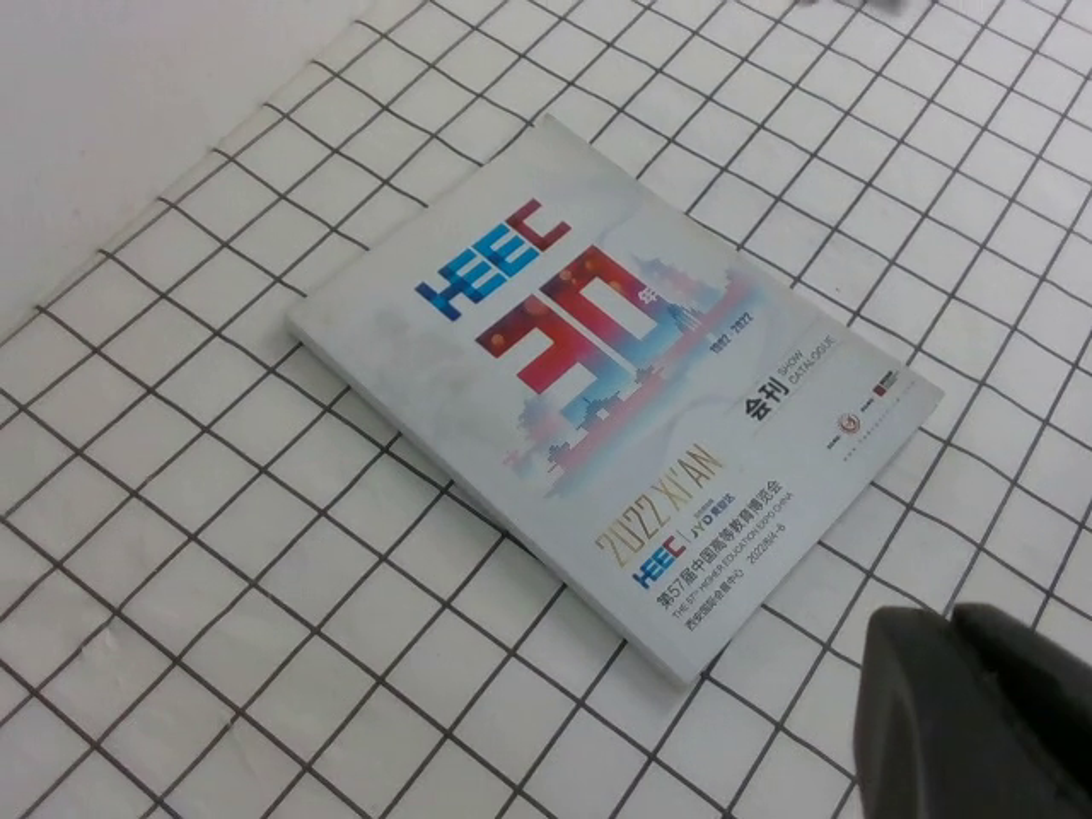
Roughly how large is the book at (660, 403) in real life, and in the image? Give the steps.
Real size ≈ 29.9 cm
Edge pixels: (438, 203), (814, 542)
Apparent size = √((814 − 438)² + (542 − 203)²) = 506 px
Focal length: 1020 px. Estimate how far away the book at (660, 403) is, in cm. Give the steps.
Distance = focal length × real size ÷ apparent size = 1020 × 29.9 ÷ 506 = 60.3 cm
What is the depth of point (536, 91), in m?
0.702
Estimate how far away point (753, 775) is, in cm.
46.9
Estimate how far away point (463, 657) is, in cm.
49.0
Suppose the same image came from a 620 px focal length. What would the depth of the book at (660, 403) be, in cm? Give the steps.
Distance = focal length × real size ÷ apparent size = 620 × 29.9 ÷ 506 = 36.6 cm
